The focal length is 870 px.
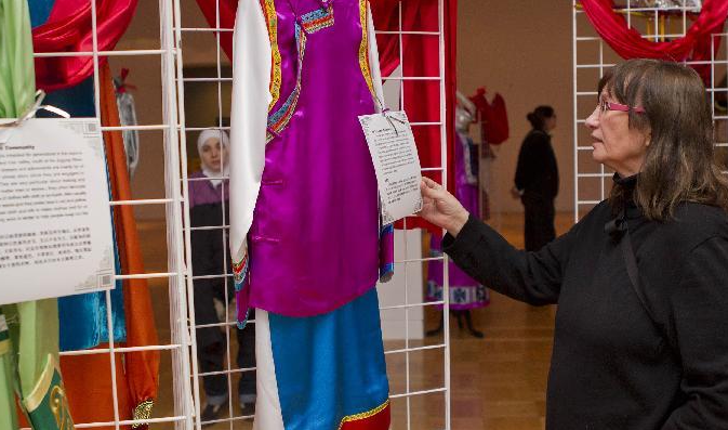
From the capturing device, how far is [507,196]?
15.5m

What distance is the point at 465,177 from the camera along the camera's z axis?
6.37m

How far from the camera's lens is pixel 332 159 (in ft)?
6.38

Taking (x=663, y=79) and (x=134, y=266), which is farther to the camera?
(x=134, y=266)

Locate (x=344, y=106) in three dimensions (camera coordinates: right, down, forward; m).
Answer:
(-0.04, -0.24, 1.97)

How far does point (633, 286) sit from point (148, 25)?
12.1 m

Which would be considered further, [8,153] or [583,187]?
[583,187]

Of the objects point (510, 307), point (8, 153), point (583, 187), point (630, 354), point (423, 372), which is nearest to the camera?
point (8, 153)

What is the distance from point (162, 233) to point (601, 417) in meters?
12.0

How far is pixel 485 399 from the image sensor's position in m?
4.88

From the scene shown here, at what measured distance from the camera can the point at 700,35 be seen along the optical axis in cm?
329

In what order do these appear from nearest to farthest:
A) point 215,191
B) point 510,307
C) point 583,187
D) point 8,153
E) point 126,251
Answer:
point 8,153, point 126,251, point 215,191, point 510,307, point 583,187

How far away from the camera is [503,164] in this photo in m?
14.9

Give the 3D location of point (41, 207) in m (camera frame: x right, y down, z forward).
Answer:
(-0.45, -0.01, 1.23)

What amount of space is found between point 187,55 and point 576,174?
37.5ft

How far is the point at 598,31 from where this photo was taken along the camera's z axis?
3.30 metres

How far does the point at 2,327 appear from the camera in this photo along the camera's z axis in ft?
4.28

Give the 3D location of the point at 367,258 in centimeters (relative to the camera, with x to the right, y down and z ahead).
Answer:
(1, 10, 206)

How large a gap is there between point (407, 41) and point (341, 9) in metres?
0.51

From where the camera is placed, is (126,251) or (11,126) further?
(126,251)

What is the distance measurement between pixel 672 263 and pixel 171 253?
992 millimetres

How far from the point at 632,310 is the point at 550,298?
45 centimetres

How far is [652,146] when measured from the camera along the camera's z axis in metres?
1.78
